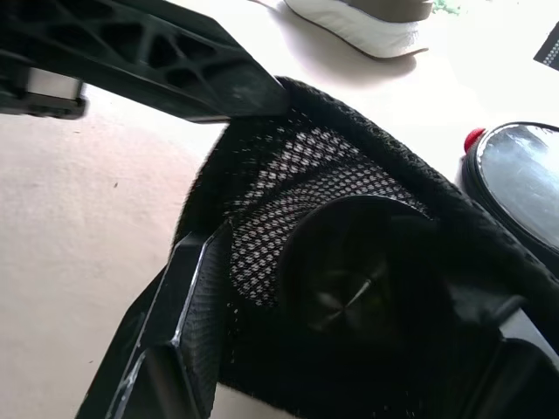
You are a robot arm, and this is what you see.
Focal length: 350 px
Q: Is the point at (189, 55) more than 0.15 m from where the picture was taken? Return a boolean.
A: False
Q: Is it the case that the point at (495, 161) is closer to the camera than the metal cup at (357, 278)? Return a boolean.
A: False
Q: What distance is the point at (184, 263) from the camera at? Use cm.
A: Roughly 6.8 cm from the viewpoint.
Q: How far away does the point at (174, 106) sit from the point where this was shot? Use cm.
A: The camera is 8.8 cm from the point at (174, 106).
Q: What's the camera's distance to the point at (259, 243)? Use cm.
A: Close to 12.6 cm.
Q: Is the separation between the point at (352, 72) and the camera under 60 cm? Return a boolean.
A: True
